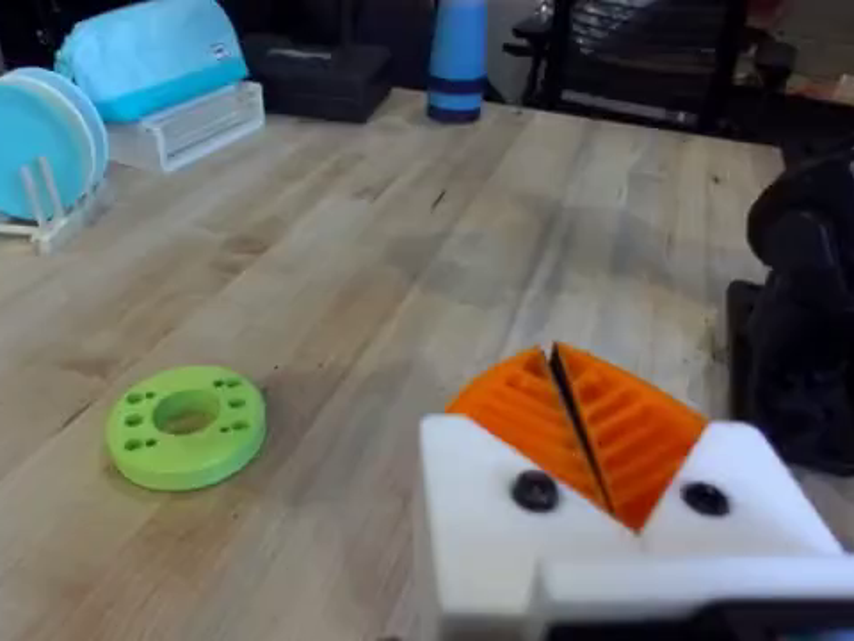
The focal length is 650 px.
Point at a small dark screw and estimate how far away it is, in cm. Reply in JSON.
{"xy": [534, 486], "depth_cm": 11.3}
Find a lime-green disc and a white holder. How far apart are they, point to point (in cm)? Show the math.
Lime-green disc: pixel (185, 428), depth ≈ 39.4 cm
White holder: pixel (59, 223), depth ≈ 57.0 cm
Offset in the image plane ≈ 22.7 cm
Depth offset = 57.0 - 39.4 = 17.6 cm
Distance = sqrt(offset in the image plane^2 + depth offset^2) = sqrt(22.7^2 + 17.6^2) = 28.7 cm
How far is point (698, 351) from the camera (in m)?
0.481
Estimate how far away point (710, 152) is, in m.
0.820
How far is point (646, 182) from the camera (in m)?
0.733
